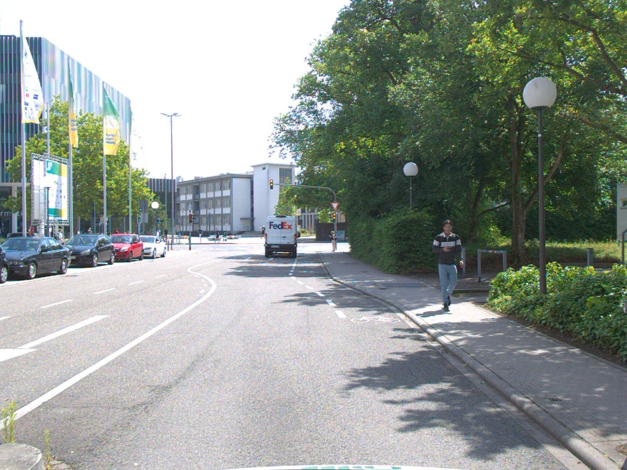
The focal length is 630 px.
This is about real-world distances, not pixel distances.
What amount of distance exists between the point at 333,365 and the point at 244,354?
4.33 feet

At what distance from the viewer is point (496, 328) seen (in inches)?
390

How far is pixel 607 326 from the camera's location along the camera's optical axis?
305 inches

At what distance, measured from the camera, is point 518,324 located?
1011 centimetres

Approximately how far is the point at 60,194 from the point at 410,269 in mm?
21763

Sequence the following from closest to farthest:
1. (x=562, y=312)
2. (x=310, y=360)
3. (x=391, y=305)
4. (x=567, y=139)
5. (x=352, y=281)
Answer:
(x=310, y=360) → (x=562, y=312) → (x=391, y=305) → (x=352, y=281) → (x=567, y=139)

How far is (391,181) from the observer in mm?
27677

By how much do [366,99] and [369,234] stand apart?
21.3 feet

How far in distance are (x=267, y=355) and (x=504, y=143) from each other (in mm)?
21282

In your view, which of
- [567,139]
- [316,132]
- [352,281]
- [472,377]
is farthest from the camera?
[316,132]

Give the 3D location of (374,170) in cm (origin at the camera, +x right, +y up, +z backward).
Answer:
(280, 280, -2906)

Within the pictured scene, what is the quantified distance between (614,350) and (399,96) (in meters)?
16.8

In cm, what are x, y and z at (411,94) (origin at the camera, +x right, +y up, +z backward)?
(356, 487, -2290)

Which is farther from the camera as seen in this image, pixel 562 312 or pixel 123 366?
pixel 562 312

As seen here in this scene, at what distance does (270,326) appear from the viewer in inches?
412

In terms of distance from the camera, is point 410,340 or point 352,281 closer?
point 410,340

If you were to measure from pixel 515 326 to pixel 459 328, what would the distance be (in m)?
0.87

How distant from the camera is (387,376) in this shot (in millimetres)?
6902

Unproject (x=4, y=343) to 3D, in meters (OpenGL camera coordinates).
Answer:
(-4.26, -1.43, -8.77)

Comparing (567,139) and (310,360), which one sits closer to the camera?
(310,360)

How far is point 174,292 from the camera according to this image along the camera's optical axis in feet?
53.8

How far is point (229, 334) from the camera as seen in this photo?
9.63 meters

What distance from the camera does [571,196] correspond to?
25.9m
